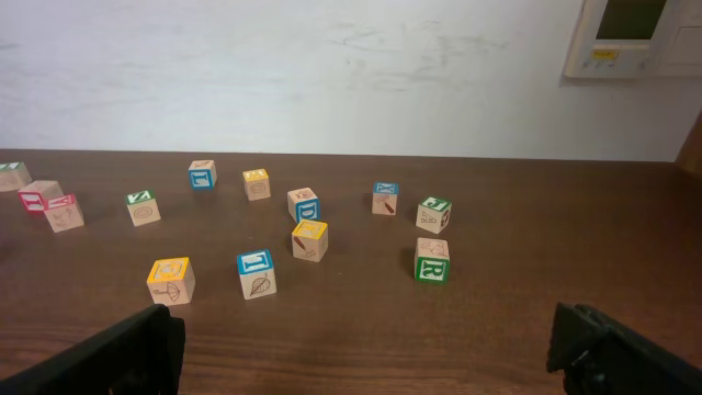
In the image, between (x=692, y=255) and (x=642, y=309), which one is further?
(x=692, y=255)

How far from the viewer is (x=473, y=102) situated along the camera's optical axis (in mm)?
586

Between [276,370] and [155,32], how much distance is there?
52.3 cm

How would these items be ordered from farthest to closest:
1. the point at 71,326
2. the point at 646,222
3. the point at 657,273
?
the point at 646,222, the point at 657,273, the point at 71,326

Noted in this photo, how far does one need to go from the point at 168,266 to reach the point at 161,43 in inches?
15.36

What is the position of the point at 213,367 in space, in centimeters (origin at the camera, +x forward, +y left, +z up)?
(27.2, 10.3, -13.1)

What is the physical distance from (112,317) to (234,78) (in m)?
0.394

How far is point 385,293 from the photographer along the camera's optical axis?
13.42 inches

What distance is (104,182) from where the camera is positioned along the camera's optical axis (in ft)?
1.734

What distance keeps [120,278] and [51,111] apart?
432mm

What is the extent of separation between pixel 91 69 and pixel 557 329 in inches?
27.74

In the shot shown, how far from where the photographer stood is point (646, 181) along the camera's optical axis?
559 mm

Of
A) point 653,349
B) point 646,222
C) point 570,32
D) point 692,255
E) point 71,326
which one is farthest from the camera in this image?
point 570,32

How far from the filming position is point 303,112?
0.596 metres

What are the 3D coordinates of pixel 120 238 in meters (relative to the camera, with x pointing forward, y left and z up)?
(0.411, 0.265, -0.049)

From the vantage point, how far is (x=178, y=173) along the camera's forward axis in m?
0.558

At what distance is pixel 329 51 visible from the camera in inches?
21.55

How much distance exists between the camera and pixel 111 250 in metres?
0.390

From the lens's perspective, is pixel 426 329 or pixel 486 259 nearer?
pixel 426 329

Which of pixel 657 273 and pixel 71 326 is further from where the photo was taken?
pixel 657 273

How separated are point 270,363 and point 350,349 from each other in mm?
64

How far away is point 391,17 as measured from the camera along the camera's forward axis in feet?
1.719

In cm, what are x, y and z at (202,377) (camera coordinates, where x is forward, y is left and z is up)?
(26.4, 10.9, -13.5)
